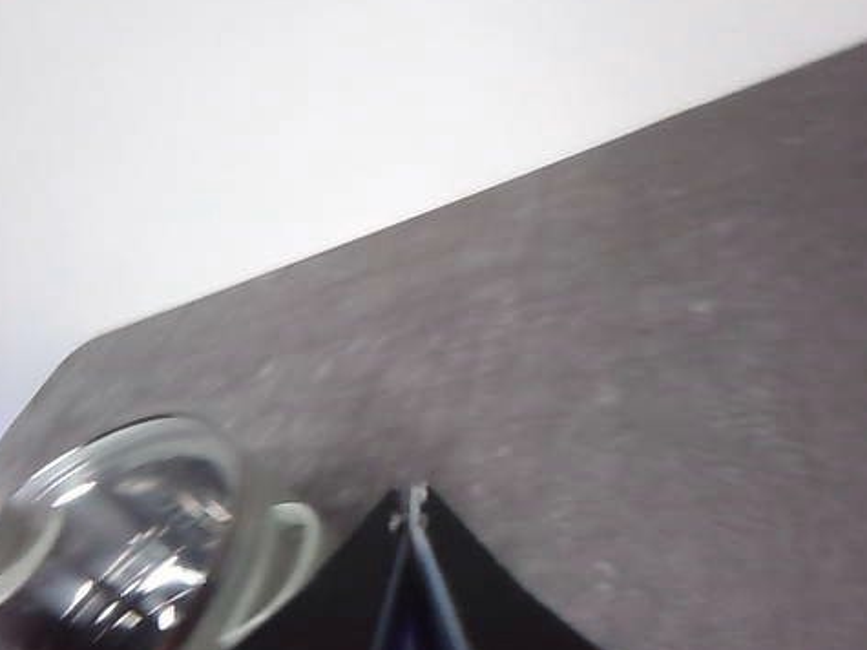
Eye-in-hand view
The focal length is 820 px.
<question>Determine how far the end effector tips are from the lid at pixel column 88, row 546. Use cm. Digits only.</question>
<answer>40.7</answer>
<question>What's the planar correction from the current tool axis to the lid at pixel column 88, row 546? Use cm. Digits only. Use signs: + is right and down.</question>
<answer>(-18.7, 20.9)</answer>
